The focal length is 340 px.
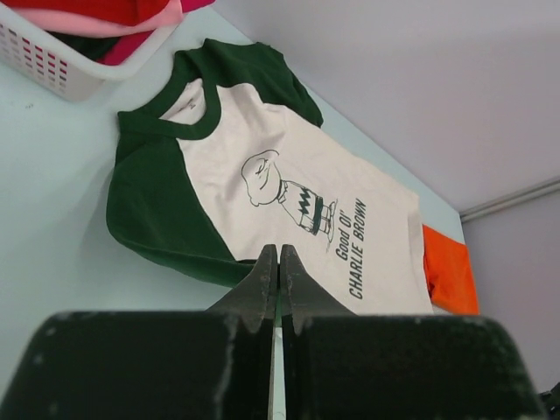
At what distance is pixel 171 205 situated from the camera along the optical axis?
39.4 cm

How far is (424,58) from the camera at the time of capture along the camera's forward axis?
0.648 meters

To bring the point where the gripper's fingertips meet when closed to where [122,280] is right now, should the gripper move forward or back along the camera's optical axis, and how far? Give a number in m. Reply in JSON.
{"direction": "forward", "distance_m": 0.198}

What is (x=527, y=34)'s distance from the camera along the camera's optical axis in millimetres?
588

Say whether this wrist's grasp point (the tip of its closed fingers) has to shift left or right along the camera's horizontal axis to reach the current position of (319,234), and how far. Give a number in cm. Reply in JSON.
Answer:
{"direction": "right", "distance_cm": 6.3}

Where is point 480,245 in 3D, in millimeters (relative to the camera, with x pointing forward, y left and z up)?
(987, -575, -95)

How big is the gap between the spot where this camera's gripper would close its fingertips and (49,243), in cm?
27.5

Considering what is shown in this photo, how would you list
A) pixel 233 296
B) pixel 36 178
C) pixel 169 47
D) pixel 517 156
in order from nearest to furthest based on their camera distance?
pixel 233 296 < pixel 36 178 < pixel 169 47 < pixel 517 156

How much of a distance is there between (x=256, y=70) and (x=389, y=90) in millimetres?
305

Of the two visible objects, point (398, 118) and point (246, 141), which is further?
point (398, 118)

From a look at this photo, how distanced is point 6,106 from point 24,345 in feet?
0.756

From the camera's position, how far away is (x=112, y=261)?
348 millimetres

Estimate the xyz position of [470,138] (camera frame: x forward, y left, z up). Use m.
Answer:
(0.800, -0.442, 0.175)

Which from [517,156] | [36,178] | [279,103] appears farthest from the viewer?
[517,156]

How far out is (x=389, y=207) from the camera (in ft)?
2.477

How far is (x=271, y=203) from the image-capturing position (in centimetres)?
51.7

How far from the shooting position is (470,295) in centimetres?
81.7

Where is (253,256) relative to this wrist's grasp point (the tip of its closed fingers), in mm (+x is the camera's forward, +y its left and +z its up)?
(308, 38, -41)

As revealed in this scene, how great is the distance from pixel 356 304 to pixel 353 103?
0.440 meters

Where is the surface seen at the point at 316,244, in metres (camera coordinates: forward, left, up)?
(0.559, -0.054, -0.052)

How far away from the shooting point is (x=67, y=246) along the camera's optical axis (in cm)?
32.6

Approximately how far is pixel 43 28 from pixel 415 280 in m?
0.714

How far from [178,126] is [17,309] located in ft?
0.885

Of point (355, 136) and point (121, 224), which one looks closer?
point (121, 224)

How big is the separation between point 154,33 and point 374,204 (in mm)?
519

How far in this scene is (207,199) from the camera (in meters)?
0.445

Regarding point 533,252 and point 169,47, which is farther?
point 533,252
